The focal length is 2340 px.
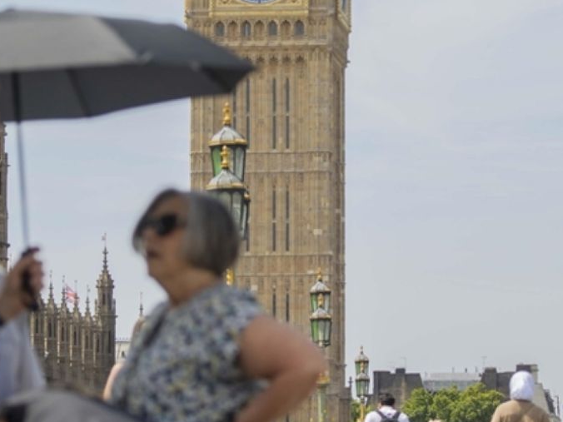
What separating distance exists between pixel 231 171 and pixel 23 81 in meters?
16.0

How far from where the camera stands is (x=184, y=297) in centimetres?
479

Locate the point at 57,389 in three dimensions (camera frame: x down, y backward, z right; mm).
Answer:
(333, -4363, -416)

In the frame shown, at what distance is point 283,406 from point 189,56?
86 centimetres

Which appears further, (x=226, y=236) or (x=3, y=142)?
(x=3, y=142)

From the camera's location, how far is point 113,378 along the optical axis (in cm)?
533

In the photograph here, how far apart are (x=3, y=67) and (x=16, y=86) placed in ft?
2.87

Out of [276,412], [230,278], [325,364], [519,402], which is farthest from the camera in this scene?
[230,278]

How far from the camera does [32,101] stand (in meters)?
5.88

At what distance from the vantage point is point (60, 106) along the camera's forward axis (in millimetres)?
5900

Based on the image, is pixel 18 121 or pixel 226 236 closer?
pixel 226 236

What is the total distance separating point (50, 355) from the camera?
6699cm

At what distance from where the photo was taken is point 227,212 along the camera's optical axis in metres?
4.84

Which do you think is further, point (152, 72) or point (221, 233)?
point (152, 72)

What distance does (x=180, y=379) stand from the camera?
4631 millimetres

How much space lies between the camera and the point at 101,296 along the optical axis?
253 ft

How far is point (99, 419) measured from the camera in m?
4.24

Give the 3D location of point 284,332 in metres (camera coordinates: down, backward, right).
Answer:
(0.24, -4.62, 0.01)

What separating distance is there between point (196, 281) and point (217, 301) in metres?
0.11

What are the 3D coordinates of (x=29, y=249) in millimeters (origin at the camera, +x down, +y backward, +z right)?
(86, -5283, -568)

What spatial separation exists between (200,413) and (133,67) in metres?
1.33

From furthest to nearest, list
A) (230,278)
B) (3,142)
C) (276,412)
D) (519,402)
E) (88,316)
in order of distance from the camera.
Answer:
(88,316) → (3,142) → (230,278) → (519,402) → (276,412)

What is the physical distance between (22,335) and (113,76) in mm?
981
